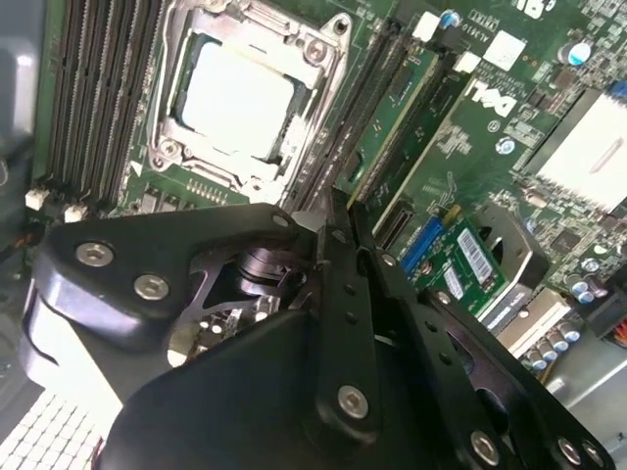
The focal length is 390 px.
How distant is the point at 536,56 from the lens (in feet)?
0.534

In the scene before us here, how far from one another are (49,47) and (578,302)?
0.982 feet

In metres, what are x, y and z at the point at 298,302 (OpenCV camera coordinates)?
(-0.004, 0.019, 0.106)

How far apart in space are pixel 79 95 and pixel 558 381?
0.312 m

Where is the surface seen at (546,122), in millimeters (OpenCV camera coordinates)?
(107, -50, 176)

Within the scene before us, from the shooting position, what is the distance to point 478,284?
0.489ft

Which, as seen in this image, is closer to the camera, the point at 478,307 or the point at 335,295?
the point at 335,295

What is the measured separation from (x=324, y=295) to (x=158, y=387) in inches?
1.61

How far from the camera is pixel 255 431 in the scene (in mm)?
61

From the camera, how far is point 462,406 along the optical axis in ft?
0.243

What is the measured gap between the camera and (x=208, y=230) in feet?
0.319

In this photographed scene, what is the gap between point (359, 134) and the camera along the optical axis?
0.598ft

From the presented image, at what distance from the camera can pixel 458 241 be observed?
0.175m

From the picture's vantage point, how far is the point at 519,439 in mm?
88

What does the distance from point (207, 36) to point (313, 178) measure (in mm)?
78

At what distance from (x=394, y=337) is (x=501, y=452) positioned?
0.036m

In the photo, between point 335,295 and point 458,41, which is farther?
point 458,41

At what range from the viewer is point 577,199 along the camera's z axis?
0.192m

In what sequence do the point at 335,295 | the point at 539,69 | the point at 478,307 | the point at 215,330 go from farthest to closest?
the point at 215,330 → the point at 539,69 → the point at 478,307 → the point at 335,295

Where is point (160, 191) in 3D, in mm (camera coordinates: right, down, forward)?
(-81, -22, 206)

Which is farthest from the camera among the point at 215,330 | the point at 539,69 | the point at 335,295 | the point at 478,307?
the point at 215,330

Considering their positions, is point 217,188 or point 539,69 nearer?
point 539,69
